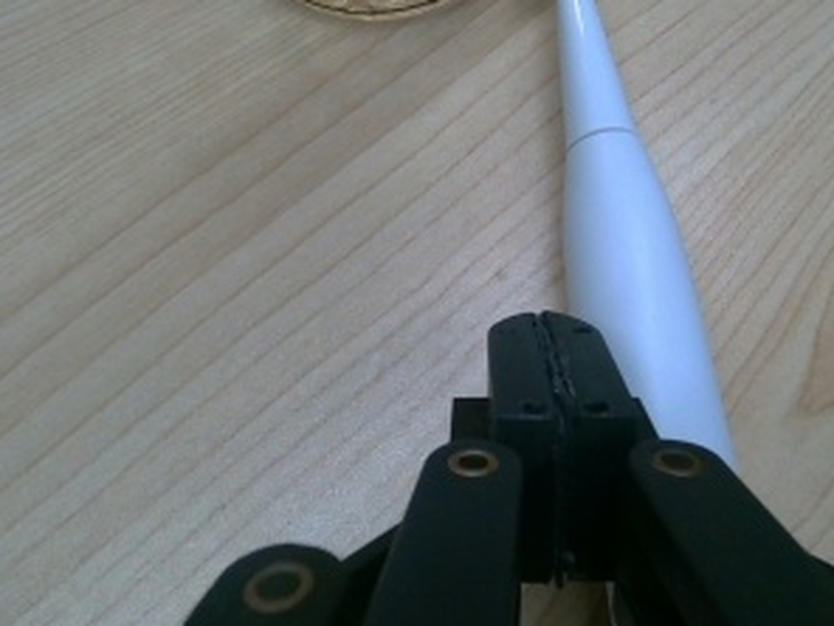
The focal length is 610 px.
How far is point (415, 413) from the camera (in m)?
0.125
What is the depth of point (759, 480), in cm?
12.1
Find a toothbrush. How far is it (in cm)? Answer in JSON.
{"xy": [629, 277], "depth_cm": 11.3}
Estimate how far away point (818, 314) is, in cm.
13.2
